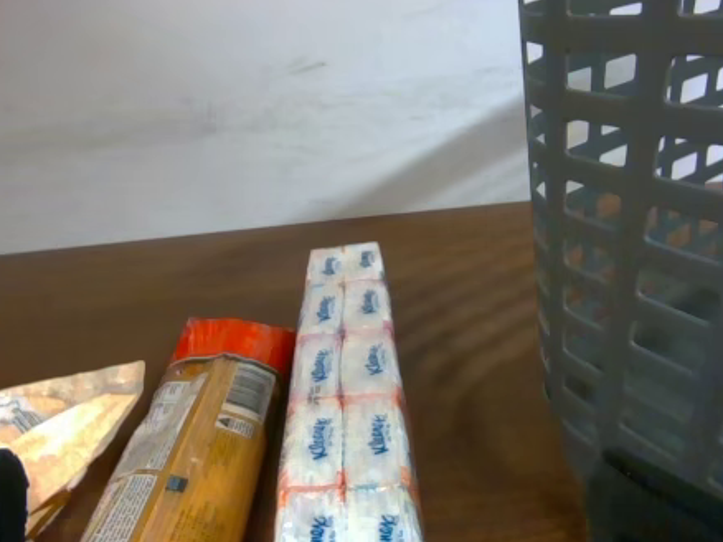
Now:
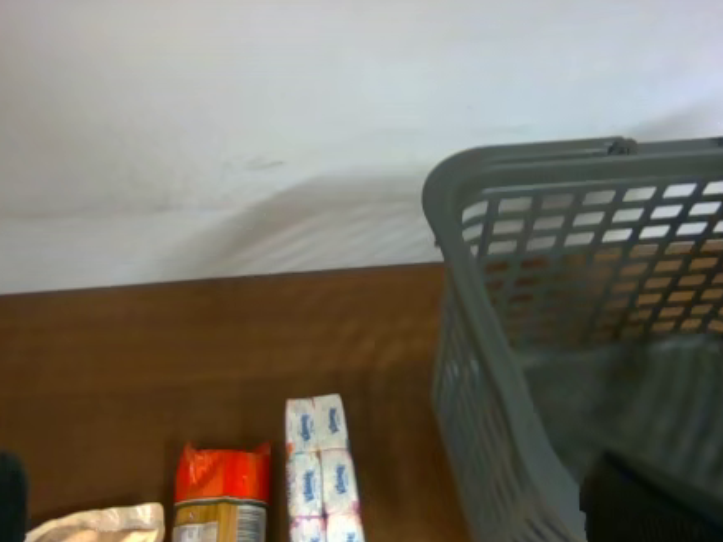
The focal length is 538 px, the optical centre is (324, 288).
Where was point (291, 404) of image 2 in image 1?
[315, 252]
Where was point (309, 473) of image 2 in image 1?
[327, 299]
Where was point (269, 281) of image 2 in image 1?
[321, 225]
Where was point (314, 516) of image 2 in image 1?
[328, 334]
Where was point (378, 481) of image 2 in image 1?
[437, 368]
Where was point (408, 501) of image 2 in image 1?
[479, 386]
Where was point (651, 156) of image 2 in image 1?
out of view
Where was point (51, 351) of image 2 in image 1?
[83, 281]
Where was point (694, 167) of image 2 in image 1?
out of view
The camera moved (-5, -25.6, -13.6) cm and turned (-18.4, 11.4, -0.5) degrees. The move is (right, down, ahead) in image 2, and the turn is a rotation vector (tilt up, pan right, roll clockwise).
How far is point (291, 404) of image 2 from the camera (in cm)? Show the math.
Same point in image 1: (315, 252)
Lens distortion: small
Without the rotation = (315, 252) rotated by (18.4, -11.4, 0.5) degrees = (201, 64)
Parallax in y = 64 - 404 = -340 px
Pixels from centre = 64 - 288 = -224 px
Depth = (focal length * move down - pixels from centre * move ahead) / parallax = (538 * (-25.6) - (-224) * (-13.6)) / (-340) = (-13772.8 - 3046.4) / (-340) = -16819.2 / (-340) = 49.5 cm
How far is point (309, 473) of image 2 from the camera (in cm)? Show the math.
Same point in image 1: (327, 299)
Lens distortion: small
Without the rotation = (327, 299) rotated by (18.4, -11.4, 0.5) degrees = (216, 119)
Parallax in y = 119 - 473 = -354 px
Pixels from centre = 119 - 288 = -169 px
Depth = (focal length * move down - pixels from centre * move ahead) / parallax = (538 * (-25.6) - (-169) * (-13.6)) / (-354) = (-13772.8 - 2298.4) / (-354) = -16071.2 / (-354) = 45.4 cm
